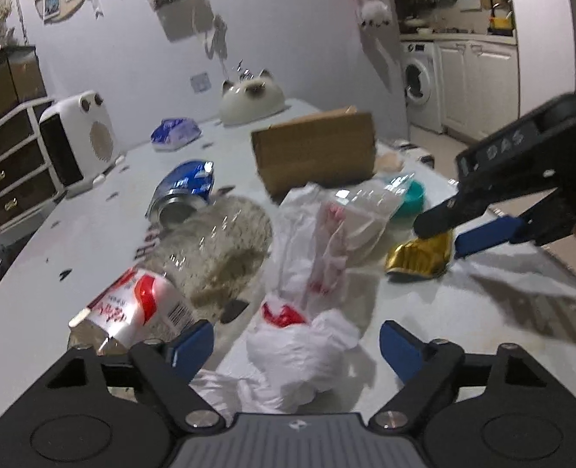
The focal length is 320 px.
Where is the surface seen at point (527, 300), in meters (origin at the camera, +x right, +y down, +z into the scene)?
(0.165, 0.044, 0.173)

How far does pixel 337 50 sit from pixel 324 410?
3.328ft

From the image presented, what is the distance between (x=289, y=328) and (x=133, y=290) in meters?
0.10

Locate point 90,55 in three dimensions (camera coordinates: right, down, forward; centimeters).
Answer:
(-60.5, -55.4, 73.2)

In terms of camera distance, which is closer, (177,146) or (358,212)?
(358,212)

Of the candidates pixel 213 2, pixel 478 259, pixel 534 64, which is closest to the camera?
pixel 478 259

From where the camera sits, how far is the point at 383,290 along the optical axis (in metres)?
0.22

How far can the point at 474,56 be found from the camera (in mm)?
1688

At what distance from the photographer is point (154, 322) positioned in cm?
16.9

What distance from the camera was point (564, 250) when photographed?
3.558 feet

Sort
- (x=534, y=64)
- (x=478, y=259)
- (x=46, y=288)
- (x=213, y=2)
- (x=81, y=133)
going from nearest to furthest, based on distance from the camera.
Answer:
(x=478, y=259), (x=46, y=288), (x=81, y=133), (x=213, y=2), (x=534, y=64)

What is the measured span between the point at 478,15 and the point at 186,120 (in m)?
2.64

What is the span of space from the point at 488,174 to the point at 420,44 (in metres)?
2.78

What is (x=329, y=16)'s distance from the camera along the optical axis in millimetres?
831

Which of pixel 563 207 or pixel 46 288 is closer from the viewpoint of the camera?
pixel 563 207

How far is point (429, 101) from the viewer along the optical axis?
2428 millimetres

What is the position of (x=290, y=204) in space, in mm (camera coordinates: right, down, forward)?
(1, -18, 195)

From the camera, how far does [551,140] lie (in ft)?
0.35

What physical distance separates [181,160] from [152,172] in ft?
0.22

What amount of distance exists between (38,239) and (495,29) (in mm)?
2388

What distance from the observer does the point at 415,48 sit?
2.27m

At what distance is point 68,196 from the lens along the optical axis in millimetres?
664

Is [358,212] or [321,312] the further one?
[358,212]
